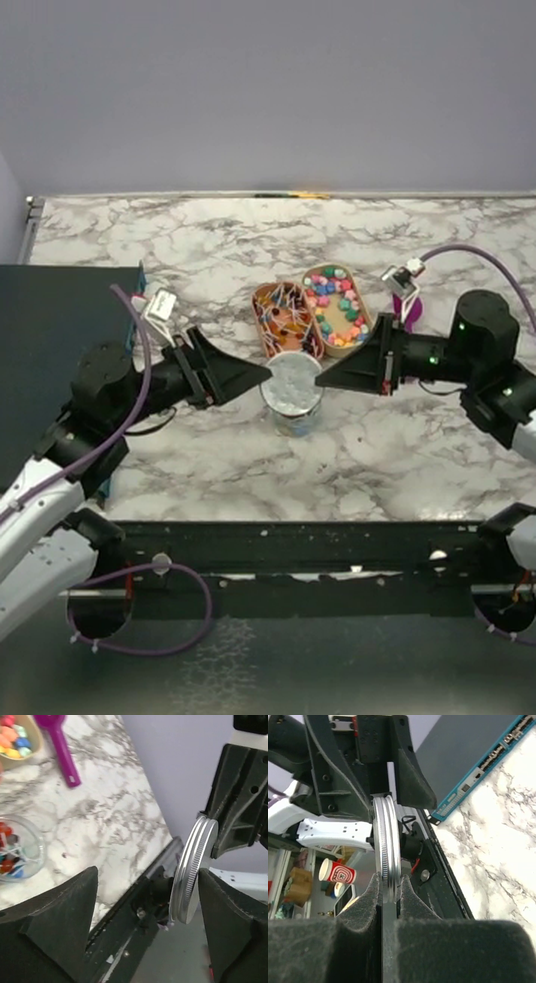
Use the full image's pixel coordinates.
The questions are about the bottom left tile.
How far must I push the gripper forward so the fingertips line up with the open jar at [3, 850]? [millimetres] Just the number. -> 94
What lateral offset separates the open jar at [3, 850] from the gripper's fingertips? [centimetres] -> left 18.3
